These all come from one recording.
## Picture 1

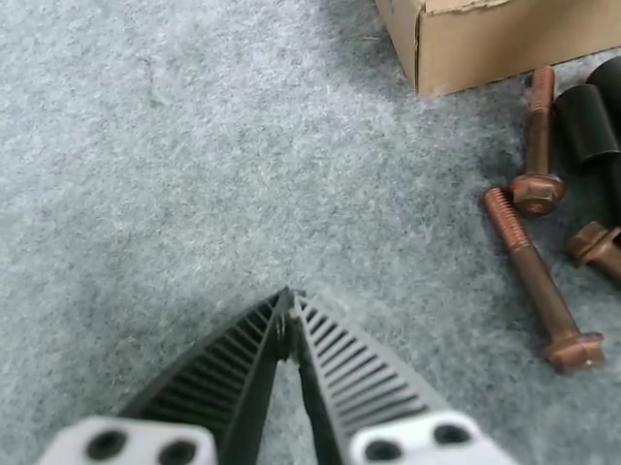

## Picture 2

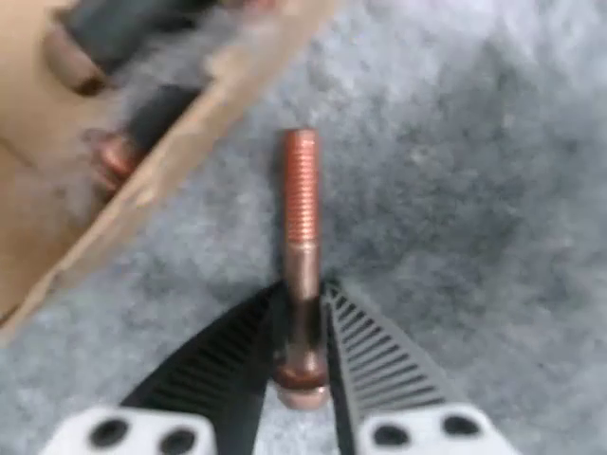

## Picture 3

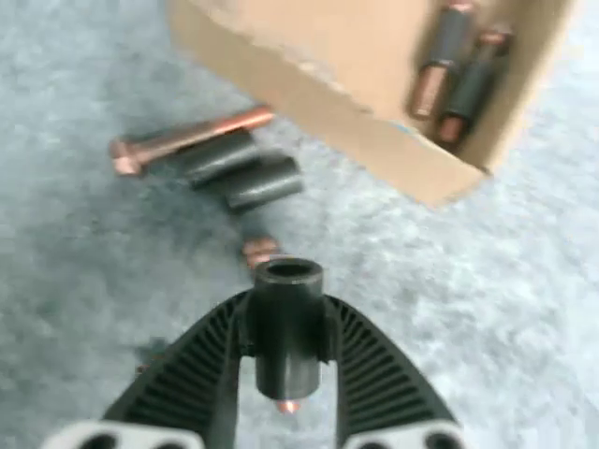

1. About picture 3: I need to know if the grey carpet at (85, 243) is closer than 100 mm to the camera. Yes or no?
no
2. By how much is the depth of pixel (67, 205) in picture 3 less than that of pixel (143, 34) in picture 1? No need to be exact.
100 mm
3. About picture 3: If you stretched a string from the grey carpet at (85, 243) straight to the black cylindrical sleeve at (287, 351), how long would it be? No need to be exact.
roughly 114 mm
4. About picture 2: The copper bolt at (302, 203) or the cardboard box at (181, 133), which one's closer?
the cardboard box
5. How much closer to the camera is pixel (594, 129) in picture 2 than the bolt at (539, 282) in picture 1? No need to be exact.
54 mm
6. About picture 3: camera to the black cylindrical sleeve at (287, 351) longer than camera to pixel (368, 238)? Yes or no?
no
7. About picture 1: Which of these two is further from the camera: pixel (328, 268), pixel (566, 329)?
pixel (328, 268)
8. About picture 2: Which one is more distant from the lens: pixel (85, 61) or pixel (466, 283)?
pixel (466, 283)
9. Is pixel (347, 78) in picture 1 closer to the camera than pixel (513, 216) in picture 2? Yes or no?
no
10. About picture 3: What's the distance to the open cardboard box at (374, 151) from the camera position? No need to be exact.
roughly 187 mm
